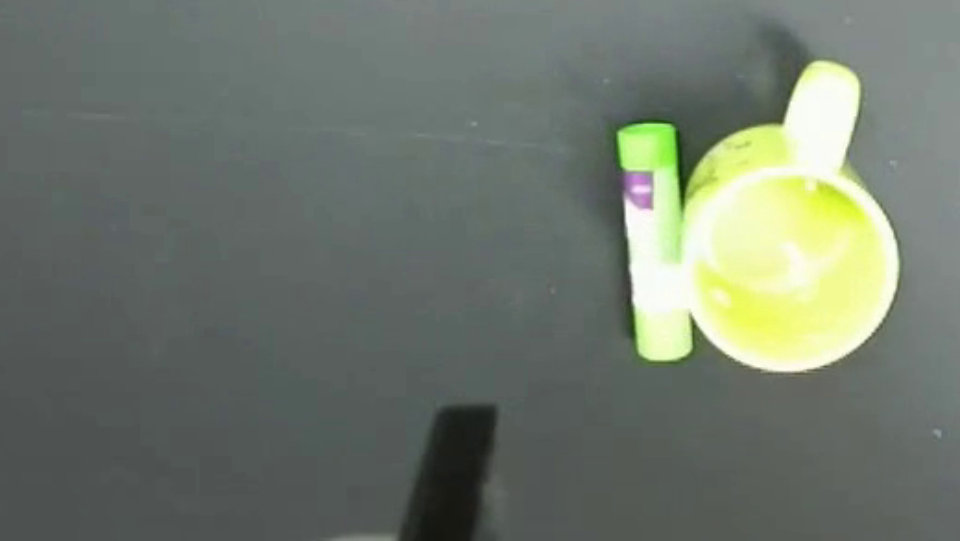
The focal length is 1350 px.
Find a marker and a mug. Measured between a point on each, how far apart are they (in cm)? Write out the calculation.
Marker: pixel (658, 237), depth ≈ 61.7 cm
Mug: pixel (796, 276), depth ≈ 63.0 cm
Offset across the image ≈ 6.7 cm
Depth offset = 63.0 − 61.7 = 1.3 cm
Total distance = √(offset across the image² + depth offset²) = √(6.7² + 1.3²) = 6.8 cm
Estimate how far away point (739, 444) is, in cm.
67.8
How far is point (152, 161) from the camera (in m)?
0.642
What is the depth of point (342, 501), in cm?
69.5
